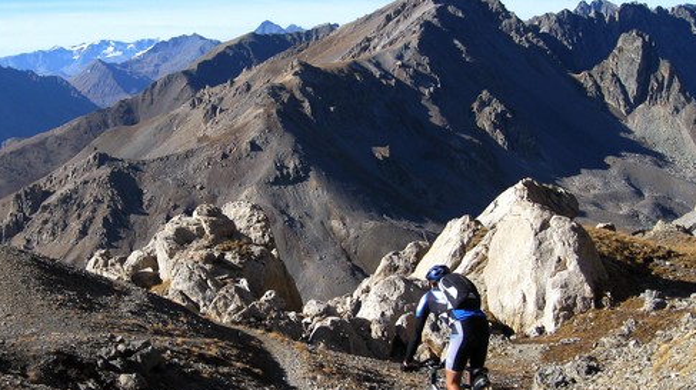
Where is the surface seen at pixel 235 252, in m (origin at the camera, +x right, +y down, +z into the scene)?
(-7.46, 3.78, 52.92)

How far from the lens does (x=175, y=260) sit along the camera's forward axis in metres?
52.6

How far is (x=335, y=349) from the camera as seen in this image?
40.3m

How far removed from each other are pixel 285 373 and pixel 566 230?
1703 centimetres

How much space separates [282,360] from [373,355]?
945 centimetres

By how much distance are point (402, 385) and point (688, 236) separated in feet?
101

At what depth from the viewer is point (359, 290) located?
171 feet

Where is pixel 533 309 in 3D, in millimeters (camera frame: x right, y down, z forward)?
(9302, 5786, 41556)

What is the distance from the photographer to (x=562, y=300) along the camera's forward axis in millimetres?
40523

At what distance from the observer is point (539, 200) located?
5366 cm

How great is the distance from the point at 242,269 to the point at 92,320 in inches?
746

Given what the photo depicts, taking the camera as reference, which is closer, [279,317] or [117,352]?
[117,352]

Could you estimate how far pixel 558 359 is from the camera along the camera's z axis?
3649 centimetres

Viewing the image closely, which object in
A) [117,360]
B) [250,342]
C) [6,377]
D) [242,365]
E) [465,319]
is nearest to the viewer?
[465,319]

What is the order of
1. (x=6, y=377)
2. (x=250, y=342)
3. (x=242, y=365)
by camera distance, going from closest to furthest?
(x=6, y=377), (x=242, y=365), (x=250, y=342)

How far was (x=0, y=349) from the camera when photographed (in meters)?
25.2

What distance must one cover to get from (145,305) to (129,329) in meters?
5.44

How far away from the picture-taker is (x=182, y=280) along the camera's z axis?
48.4m

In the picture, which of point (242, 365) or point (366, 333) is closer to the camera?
point (242, 365)

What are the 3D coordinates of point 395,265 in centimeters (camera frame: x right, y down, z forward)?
(324, 489, 5662)

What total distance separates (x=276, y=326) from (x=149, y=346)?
592 inches

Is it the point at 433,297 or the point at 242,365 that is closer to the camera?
the point at 433,297

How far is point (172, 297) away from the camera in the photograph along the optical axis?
47268 millimetres
